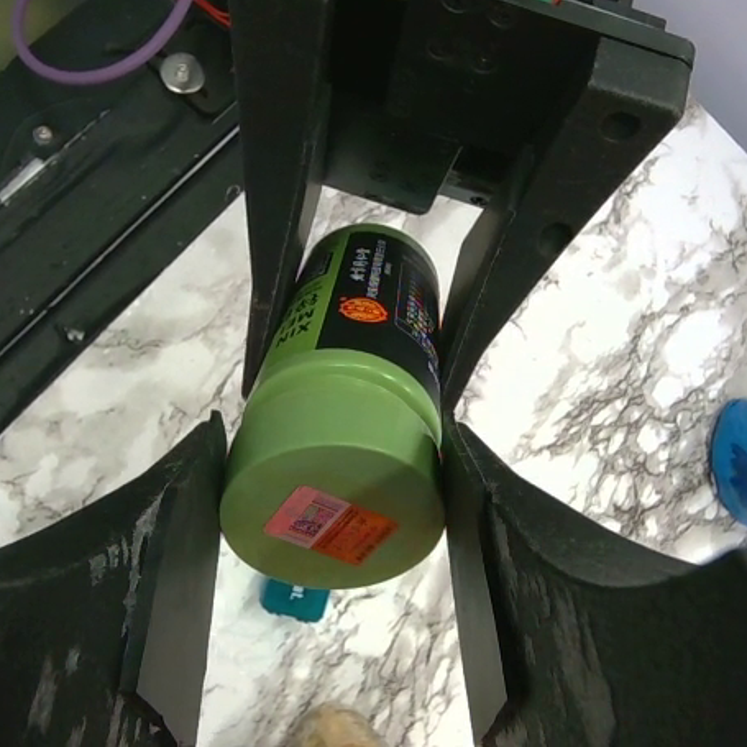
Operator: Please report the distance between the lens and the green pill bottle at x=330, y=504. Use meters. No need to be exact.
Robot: 0.13 m.
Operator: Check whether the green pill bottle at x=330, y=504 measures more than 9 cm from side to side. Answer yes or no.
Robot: No.
